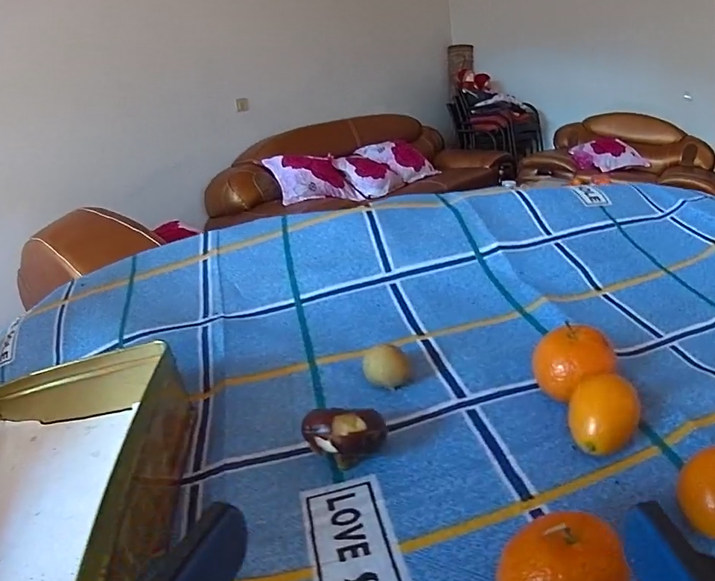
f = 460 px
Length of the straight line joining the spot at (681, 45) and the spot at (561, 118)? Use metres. Around 1.39 m, point to point.
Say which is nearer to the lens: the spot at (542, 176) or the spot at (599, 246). The spot at (599, 246) sits closer.
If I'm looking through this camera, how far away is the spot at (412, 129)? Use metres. I'd say 3.50 m.
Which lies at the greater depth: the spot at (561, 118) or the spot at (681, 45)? It's the spot at (561, 118).
